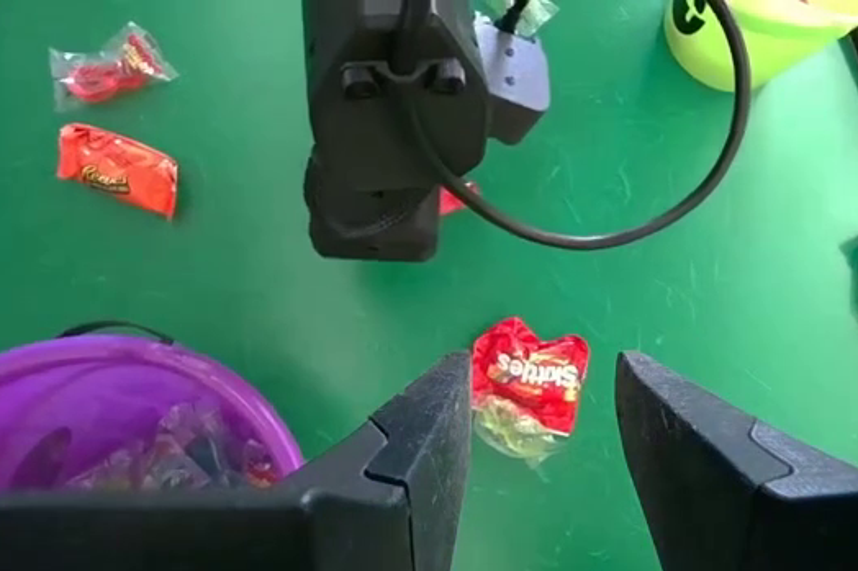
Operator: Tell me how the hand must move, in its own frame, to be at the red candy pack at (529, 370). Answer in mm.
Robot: right 5 mm, then down 120 mm, then forward 220 mm
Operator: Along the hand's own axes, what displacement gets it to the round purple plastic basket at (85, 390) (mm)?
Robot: left 204 mm, then down 73 mm, then forward 115 mm
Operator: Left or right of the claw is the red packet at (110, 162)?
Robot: left
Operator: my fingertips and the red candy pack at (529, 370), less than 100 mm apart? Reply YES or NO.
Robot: NO
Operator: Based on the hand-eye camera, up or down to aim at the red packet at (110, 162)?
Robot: up
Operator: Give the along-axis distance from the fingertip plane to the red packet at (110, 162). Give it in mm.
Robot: 241 mm
